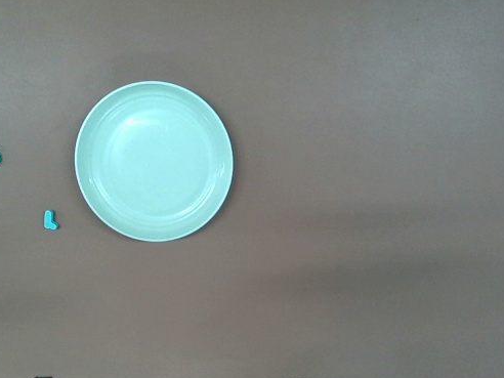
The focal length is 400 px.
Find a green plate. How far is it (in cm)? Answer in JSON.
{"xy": [154, 162], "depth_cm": 51.9}
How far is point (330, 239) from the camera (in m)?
0.552
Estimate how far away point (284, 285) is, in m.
0.571
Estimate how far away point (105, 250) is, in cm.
55.6
